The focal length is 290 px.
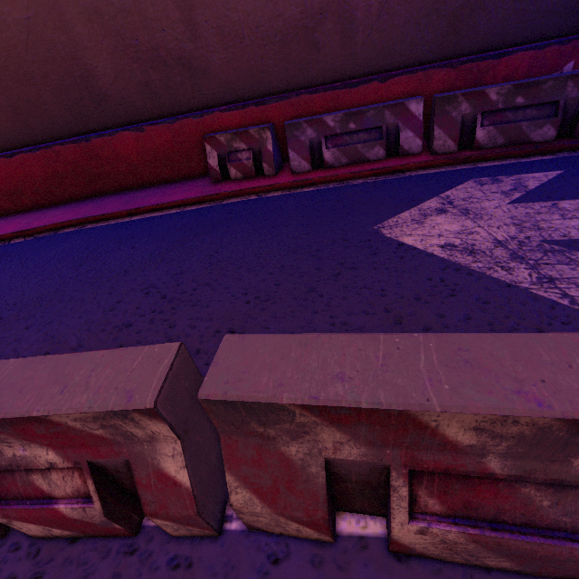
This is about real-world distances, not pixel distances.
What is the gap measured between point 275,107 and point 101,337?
5.67m

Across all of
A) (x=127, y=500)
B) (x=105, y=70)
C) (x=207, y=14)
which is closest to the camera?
(x=127, y=500)

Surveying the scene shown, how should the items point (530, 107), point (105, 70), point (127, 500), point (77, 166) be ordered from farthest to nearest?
point (77, 166) > point (105, 70) > point (530, 107) > point (127, 500)

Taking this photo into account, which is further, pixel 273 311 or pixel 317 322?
pixel 273 311

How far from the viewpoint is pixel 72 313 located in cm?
326

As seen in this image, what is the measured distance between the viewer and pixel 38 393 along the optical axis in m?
1.15

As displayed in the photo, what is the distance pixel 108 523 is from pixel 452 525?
4.82 ft

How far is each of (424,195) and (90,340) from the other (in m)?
4.51

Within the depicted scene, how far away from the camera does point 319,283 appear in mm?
2908

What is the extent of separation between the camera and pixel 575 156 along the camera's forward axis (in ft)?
14.5

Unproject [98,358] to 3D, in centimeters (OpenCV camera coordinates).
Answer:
(-83, 30, 125)

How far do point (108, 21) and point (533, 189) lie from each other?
8.15 meters

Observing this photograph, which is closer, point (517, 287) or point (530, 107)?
point (517, 287)

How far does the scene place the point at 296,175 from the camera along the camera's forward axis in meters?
5.69

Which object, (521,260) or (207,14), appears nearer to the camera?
(521,260)

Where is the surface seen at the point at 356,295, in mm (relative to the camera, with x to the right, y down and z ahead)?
(620, 54, 2662)

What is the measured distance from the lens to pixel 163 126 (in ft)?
20.9

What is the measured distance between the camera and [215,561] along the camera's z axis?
1.33m

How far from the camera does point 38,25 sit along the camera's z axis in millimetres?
5793

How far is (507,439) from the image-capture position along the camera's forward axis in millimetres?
863

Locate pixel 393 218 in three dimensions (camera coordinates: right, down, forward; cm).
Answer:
(135, -93, 378)

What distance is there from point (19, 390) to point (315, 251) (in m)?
2.81

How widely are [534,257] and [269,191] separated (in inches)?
167
